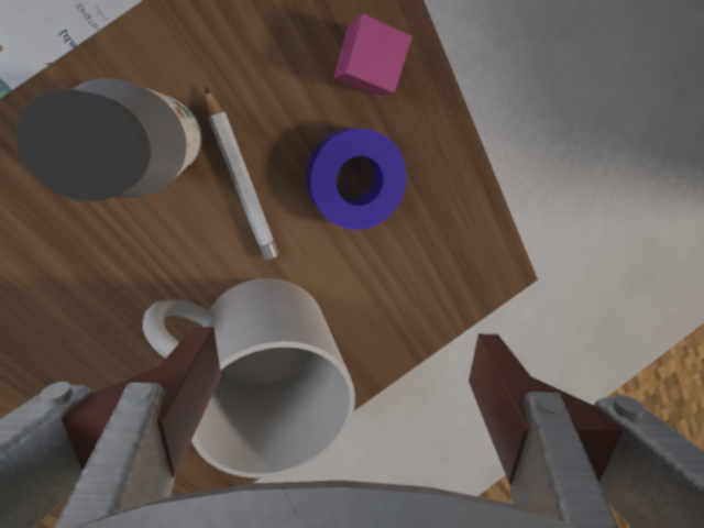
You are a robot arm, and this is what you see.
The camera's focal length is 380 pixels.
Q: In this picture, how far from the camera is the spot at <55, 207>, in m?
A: 0.22 metres.
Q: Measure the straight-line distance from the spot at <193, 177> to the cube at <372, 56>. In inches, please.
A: 5 inches.
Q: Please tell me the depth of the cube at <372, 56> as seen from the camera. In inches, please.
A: 8 inches.
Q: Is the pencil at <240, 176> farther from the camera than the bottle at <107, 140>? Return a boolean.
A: True
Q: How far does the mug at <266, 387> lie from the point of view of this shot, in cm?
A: 29 centimetres.
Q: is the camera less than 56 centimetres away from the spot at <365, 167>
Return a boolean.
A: True
